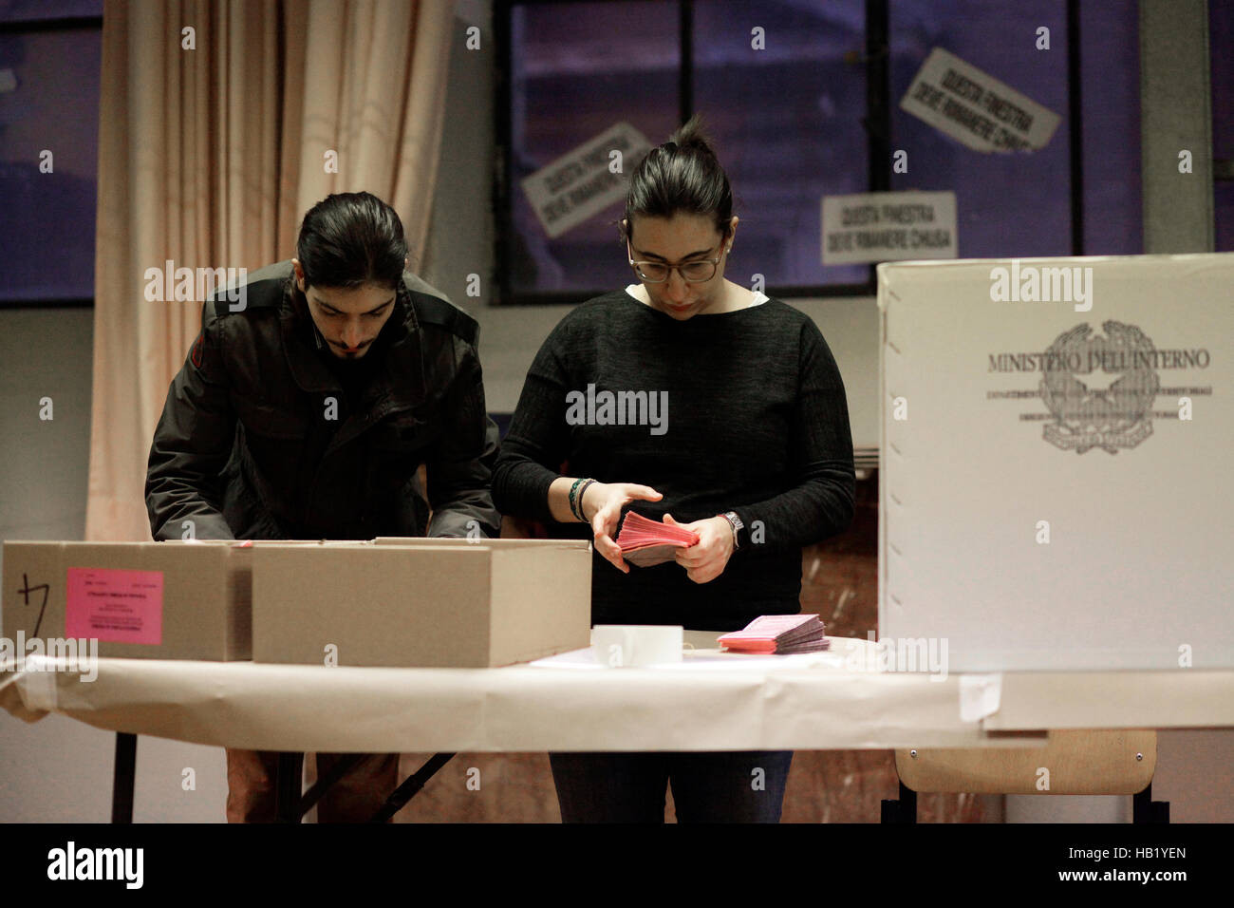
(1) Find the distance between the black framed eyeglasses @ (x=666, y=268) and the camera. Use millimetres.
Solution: approx. 2484 millimetres
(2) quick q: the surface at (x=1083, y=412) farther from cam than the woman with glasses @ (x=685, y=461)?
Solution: no
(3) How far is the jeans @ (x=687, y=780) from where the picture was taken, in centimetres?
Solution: approx. 235.7 centimetres
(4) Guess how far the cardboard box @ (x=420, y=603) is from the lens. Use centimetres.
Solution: approx. 204.2 centimetres
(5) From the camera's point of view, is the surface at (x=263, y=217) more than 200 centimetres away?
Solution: yes
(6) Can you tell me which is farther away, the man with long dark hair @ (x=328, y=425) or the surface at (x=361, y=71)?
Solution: the surface at (x=361, y=71)
